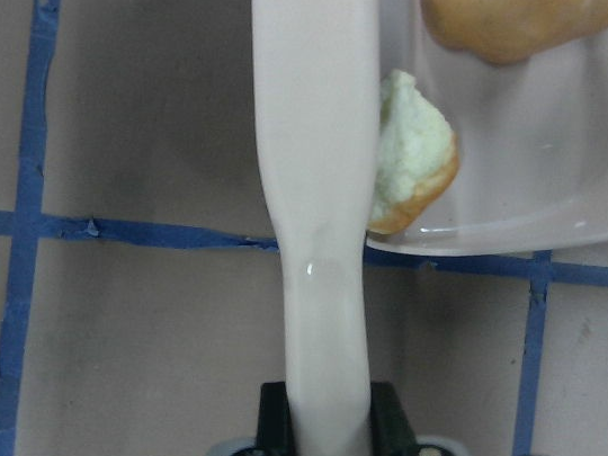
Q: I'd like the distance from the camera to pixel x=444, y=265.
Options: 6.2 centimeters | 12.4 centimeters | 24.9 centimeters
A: 24.9 centimeters
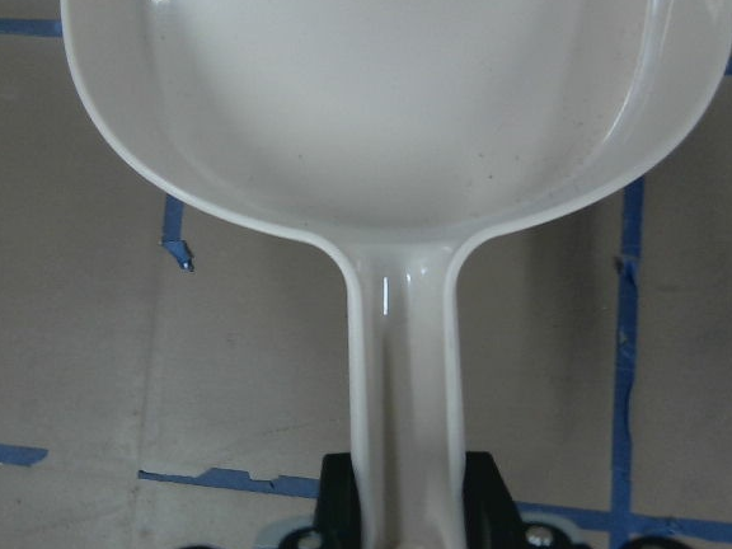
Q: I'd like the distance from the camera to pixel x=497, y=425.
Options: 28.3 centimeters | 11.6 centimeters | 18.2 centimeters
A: 28.3 centimeters
